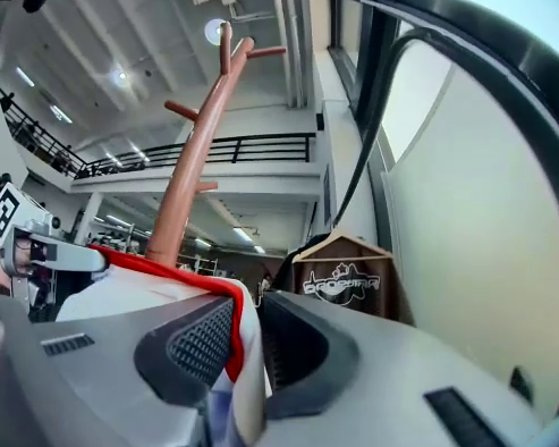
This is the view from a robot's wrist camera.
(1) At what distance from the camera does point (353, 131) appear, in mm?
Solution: 1291 mm
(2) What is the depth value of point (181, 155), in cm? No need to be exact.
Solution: 17 cm
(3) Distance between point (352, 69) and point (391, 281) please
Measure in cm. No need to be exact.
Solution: 235 cm
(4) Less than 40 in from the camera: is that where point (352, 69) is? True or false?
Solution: false
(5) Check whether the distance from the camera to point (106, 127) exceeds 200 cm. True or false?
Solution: true
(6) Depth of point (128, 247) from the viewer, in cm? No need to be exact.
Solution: 250 cm
